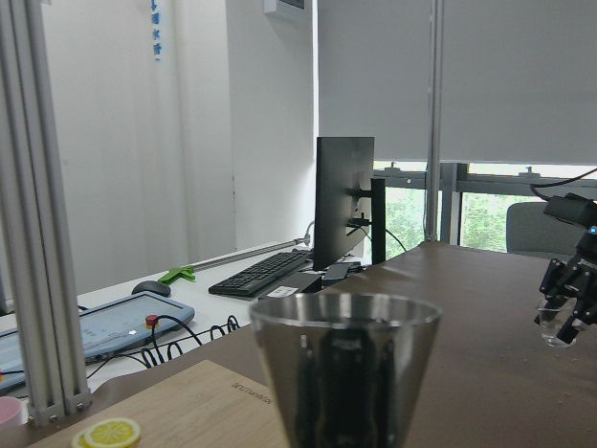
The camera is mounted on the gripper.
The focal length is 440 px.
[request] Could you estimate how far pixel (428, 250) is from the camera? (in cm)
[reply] 137.9 cm
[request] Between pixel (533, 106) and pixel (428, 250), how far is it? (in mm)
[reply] 1416 mm
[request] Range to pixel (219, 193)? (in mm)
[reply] 2570 mm
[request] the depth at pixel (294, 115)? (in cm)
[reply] 288.4 cm
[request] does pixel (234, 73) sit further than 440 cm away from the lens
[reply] no
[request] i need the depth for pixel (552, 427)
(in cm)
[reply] 53.5 cm
